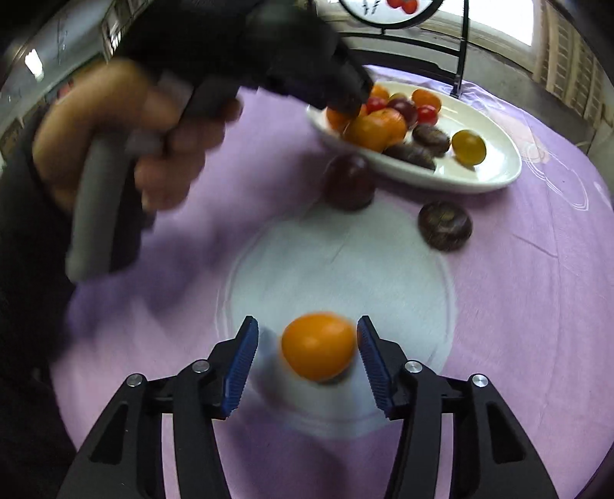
Could you work out the distance between the surface at x=334, y=184 and the surface at x=443, y=132?
a. 68.0 cm
b. 7.0 cm
c. 31.8 cm
d. 14.9 cm
-> d
Could you work out the distance between the surface at x=416, y=75 and the surface at x=141, y=369?
a. 65.9 cm
b. 39.7 cm
-> a
Could you work out the distance between the surface at x=243, y=203 and the surface at x=244, y=184?
a. 2.6 cm
b. 1.3 cm
-> a
How much more depth does the surface at x=416, y=75 have than the surface at x=334, y=184?
a. 5.0 cm
b. 20.4 cm
c. 41.4 cm
d. 10.1 cm
-> b
Please report how much more distance separates the camera from the surface at x=244, y=184 than from the surface at x=141, y=369.
a. 8.4 cm
b. 12.5 cm
-> a
how far away is the surface at x=443, y=132 from the camera in this shot
a. 9.9 cm
b. 36.5 cm
c. 19.0 cm
-> c
i need the depth for the surface at x=243, y=203
a. 47.6 cm
b. 30.6 cm
c. 19.7 cm
-> c
